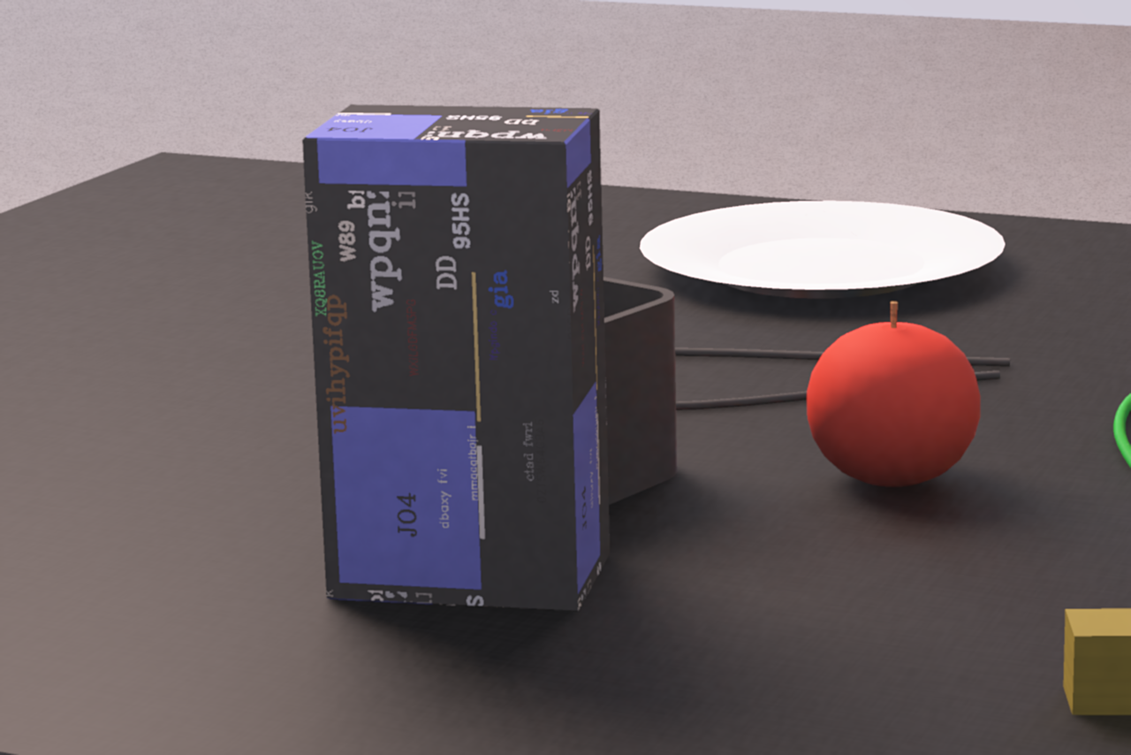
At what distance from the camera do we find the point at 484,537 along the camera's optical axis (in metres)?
1.022

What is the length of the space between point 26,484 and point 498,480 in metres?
0.255

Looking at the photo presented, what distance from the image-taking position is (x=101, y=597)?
105.0 centimetres

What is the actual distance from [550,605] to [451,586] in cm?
3.6

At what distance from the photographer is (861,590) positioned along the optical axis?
1.037m

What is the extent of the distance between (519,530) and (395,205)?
0.404 feet

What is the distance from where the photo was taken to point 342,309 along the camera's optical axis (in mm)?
1008

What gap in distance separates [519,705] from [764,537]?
18.0cm

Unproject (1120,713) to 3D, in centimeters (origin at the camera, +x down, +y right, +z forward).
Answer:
(10.8, 17.8, 92.4)

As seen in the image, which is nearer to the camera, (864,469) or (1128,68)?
(864,469)

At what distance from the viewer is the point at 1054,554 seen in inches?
42.00

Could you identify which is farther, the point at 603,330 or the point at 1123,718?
the point at 603,330

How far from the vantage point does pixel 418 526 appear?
3.366 ft

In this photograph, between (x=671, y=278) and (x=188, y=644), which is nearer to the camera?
(x=188, y=644)

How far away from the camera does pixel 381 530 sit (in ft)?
3.377

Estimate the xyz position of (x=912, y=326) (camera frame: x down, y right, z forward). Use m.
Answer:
(-0.020, 0.137, 1.139)

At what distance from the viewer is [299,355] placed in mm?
1349

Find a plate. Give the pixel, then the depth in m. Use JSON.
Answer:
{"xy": [822, 247], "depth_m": 1.504}
